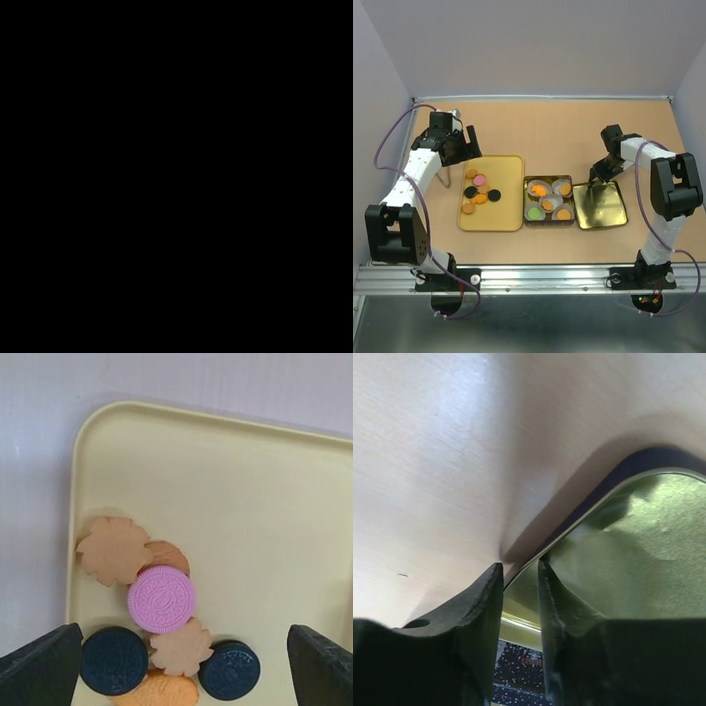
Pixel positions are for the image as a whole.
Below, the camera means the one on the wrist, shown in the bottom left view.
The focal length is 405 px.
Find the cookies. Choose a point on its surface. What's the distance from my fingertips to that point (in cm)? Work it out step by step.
Where the fingertips would meet: at (184, 632), depth ≈ 14.9 cm
Cookies: at (185, 635), depth ≈ 28.0 cm
Ahead = object depth - fingertip depth = 28.0 - 14.9 = 13.1 cm
Right of the fingertips ≈ -0.4 cm
Down from the fingertips ≈ 1.7 cm
Distance = √(ahead² + right² + down²) = √(13.1² + (-0.4)² + 1.7²) = 13.2 cm
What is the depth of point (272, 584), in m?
0.302
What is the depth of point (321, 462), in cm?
28.9
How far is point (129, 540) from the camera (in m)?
0.251
